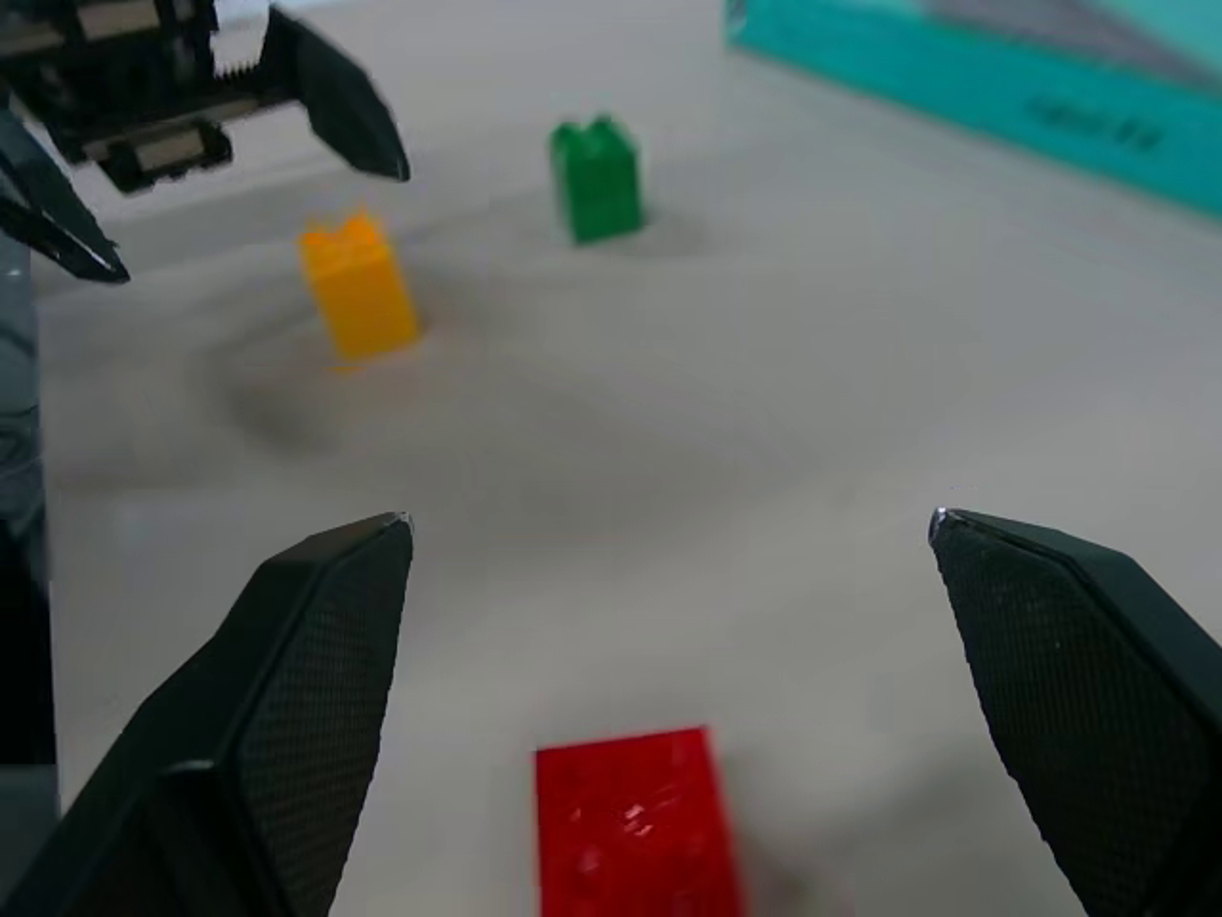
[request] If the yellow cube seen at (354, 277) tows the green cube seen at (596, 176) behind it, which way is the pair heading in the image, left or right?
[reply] Left
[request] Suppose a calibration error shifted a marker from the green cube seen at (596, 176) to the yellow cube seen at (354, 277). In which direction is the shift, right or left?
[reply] Left
